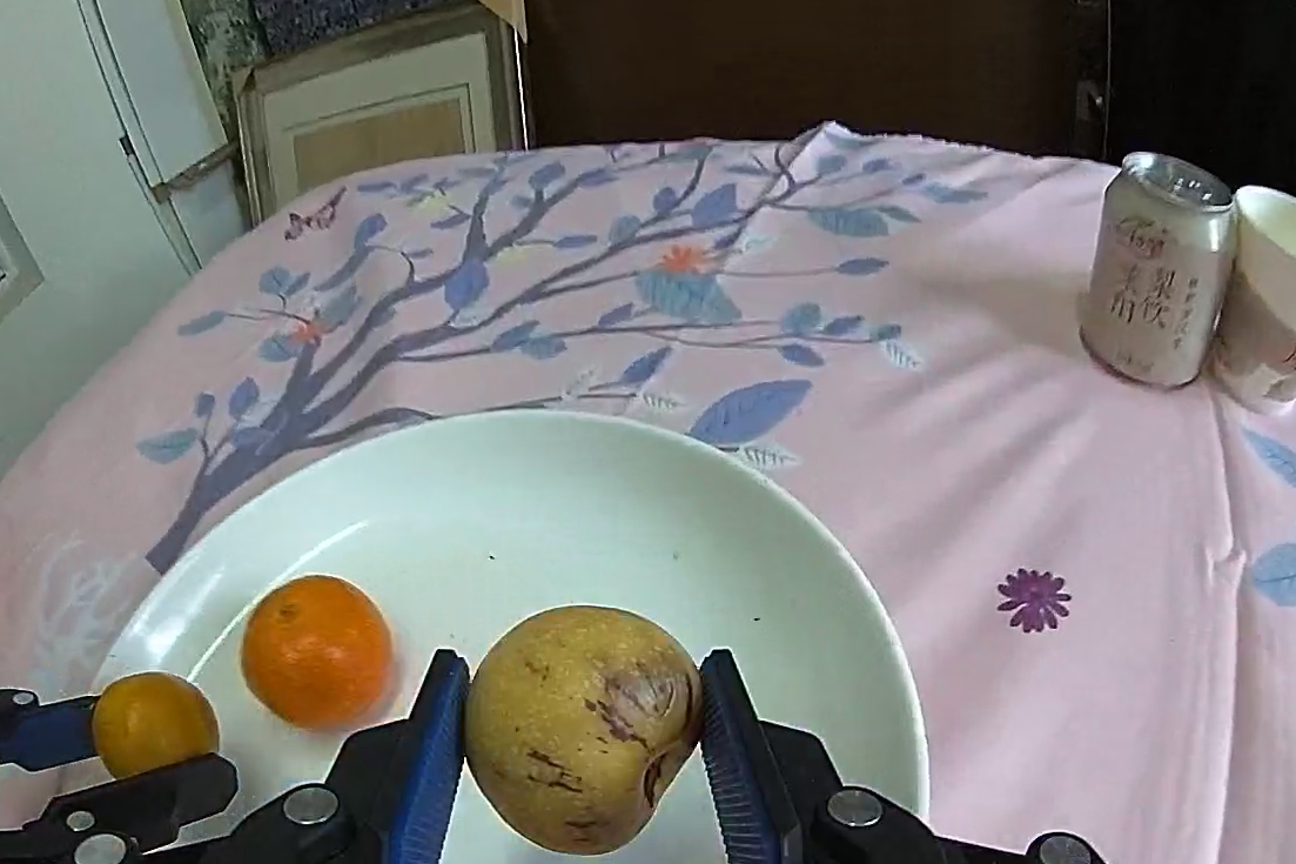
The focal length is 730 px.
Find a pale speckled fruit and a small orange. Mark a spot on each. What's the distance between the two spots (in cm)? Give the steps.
Pale speckled fruit: pixel (584, 702), depth ≈ 10.3 cm
Small orange: pixel (317, 643), depth ≈ 19.2 cm
Difference in the image plane ≈ 7.7 cm
Depth difference = 19.2 - 10.3 = 8.9 cm
Distance = √(difference in the image plane² + depth difference²) = √(7.7² + 8.9²) = 11.8 cm
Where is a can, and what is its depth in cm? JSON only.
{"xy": [1166, 235], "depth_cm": 20.2}
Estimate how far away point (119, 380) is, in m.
0.425
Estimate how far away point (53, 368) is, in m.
1.041
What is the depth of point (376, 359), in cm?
36.6
